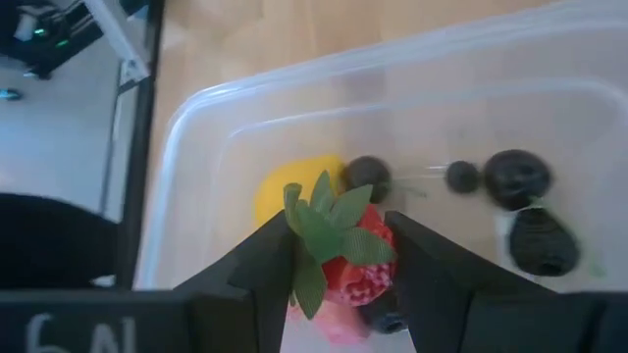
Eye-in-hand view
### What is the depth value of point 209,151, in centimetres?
25.7 cm

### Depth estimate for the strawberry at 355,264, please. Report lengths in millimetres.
86 mm

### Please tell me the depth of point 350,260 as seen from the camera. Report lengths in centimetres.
8.6 cm

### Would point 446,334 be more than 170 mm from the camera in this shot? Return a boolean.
False

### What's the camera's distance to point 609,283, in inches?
4.8 in

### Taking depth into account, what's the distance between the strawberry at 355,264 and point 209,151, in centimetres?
20.1 cm

